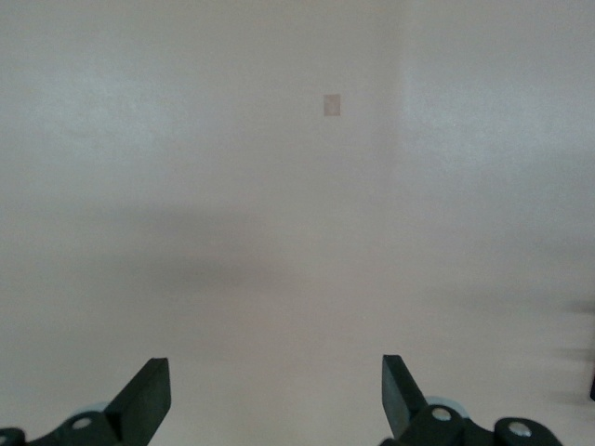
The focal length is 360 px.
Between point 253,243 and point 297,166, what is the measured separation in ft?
0.447

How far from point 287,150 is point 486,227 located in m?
0.314

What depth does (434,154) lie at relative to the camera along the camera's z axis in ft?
1.697

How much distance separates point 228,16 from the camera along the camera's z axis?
0.505 metres

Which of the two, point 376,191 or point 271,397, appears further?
point 271,397

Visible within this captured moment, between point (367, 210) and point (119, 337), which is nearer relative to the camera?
point (367, 210)

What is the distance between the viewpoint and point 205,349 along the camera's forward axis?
1.940 ft

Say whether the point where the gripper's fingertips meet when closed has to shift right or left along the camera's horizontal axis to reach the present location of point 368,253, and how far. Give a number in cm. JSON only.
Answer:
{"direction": "right", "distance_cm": 11.4}

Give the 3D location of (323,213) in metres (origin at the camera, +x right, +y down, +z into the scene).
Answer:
(0.034, -0.021, 0.542)

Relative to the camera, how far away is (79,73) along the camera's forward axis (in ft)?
1.745

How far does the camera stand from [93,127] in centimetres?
54.4

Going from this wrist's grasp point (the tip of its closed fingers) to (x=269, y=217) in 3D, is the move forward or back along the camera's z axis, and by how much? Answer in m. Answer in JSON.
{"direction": "forward", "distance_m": 0.384}

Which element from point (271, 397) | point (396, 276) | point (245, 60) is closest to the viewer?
point (245, 60)

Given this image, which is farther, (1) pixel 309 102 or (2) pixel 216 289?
(2) pixel 216 289

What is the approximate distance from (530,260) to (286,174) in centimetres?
38.5

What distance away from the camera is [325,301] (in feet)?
1.849

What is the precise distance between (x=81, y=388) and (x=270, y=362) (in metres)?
0.337

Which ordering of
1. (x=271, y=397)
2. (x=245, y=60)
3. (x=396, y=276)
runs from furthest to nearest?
(x=271, y=397), (x=396, y=276), (x=245, y=60)

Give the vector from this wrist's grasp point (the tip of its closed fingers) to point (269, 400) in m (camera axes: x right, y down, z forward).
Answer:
(-0.042, 0.228, 0.434)

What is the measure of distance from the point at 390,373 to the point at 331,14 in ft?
1.651

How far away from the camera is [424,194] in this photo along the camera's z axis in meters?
0.527

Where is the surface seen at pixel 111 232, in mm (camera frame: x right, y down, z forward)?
(-301, 9, 569)

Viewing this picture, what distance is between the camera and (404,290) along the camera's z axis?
0.552 metres

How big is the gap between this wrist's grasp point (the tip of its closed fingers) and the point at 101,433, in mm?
79

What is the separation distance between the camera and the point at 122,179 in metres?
0.554

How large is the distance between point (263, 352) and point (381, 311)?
20.1 centimetres

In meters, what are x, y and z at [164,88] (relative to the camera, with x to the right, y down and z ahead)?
(-0.201, -0.204, 0.528)
